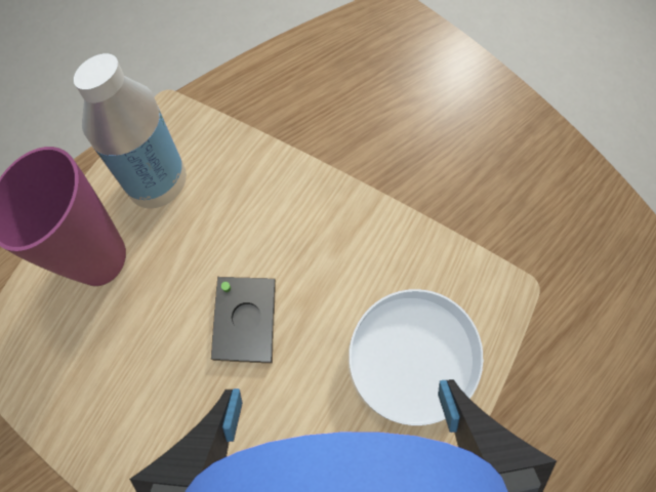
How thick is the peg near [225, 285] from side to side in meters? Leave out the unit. 0.006
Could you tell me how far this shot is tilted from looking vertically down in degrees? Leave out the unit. 22
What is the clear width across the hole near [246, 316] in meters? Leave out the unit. 0.021
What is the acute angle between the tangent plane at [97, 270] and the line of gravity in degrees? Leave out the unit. 8
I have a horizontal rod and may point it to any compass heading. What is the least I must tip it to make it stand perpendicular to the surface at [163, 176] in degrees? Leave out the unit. 0
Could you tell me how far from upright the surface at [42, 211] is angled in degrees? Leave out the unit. 6
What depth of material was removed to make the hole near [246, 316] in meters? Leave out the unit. 0.006
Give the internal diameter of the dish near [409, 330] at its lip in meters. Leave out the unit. 0.090
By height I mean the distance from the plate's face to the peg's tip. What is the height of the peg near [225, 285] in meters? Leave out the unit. 0.006
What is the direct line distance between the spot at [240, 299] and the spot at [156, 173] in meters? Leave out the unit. 0.111
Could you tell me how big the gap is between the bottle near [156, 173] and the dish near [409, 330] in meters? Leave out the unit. 0.178
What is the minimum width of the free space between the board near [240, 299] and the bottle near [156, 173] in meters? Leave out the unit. 0.081
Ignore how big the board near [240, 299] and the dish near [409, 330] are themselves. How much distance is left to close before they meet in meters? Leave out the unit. 0.052
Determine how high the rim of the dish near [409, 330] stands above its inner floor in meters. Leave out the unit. 0.016
